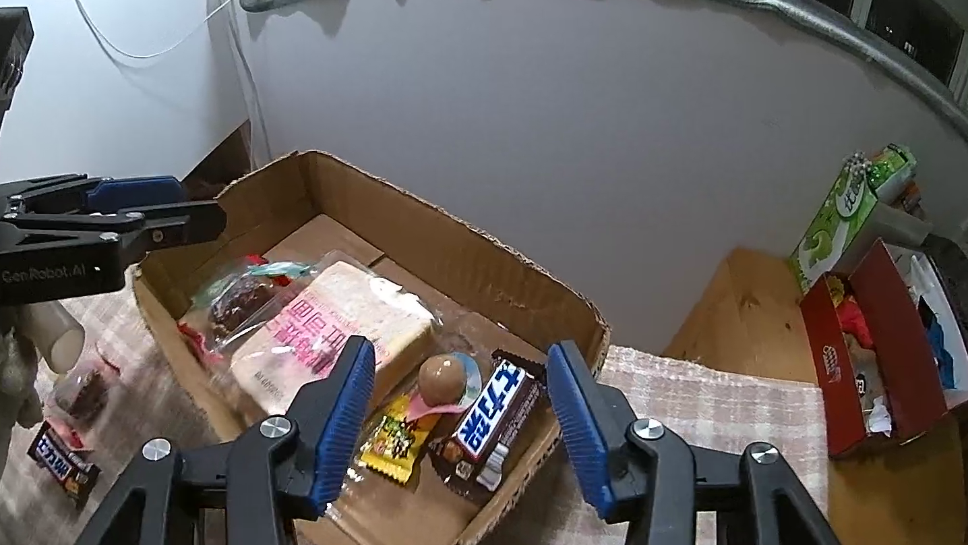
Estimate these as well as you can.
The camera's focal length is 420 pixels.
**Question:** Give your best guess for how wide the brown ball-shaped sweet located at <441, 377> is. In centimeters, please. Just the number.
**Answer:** 2.5

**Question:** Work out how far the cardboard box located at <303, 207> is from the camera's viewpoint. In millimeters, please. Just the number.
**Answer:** 324

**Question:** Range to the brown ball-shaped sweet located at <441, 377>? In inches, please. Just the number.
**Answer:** 8.2

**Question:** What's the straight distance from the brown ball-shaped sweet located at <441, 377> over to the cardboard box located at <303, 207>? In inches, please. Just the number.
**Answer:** 7.5

